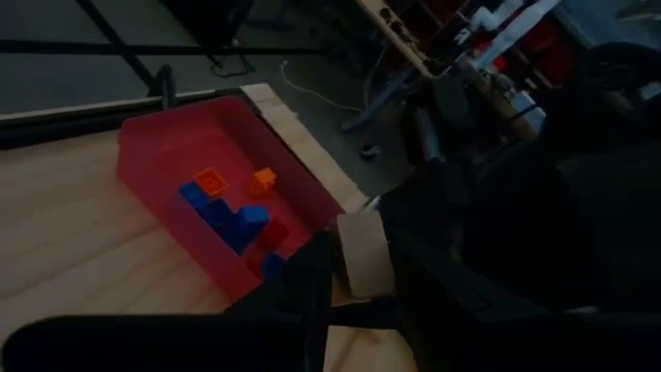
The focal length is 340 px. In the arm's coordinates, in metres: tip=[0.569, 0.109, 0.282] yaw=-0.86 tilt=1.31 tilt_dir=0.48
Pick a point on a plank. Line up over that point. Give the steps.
Plank: at (360, 243)
Spot straight below the gripper: below the picture
Offset right in the picture ≈ -0.007 m
Offset up in the picture ≈ -0.006 m (as if seen from straight overhead; perspective puts the point's pixel above the landing spot)
Picture right, in the arm's axes = (cos(yaw), sin(yaw)) = (cos(-0.86), sin(-0.86)) = (0.652, -0.758)
Picture up, in the arm's axes = (-sin(yaw), cos(yaw)) = (0.758, 0.652)
Move = offset right · picture right + offset up · picture up = -0.007 · (0.652, -0.758) + (-0.006) · (0.758, 0.652) = (-0.009, 0.001) m
Target = tip + move = (0.569, 0.109) + (-0.009, 0.001) = (0.560, 0.110) m
Length of the move = √((-0.009)² + 0.001²) = 0.009 m
Lined up already (within 0.02 m)? 0.009 < 0.02, so yes
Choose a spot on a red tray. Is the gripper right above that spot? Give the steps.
Red tray: at (184, 150)
Spot straight below the gripper: below the picture
Offset right in the picture ≈ -0.060 m
Offset up in the picture ≈ 0.301 m
Picture right, in the arm's axes = (cos(yaw), sin(yaw)) = (cos(-0.86), sin(-0.86)) = (0.652, -0.758)
Picture up, in the arm's axes = (-sin(yaw), cos(yaw)) = (0.758, 0.652)
Move = offset right · picture right + offset up · picture up = -0.060 · (0.652, -0.758) + 0.301 · (0.758, 0.652) = (0.189, 0.242) m
Target = tip + move = (0.569, 0.109) + (0.189, 0.242) = (0.758, 0.351) m
Length of the move = √(0.189² + 0.242²) = 0.307 m
Lined up (within 0.02 m)? 0.307 ≥ 0.02, so no
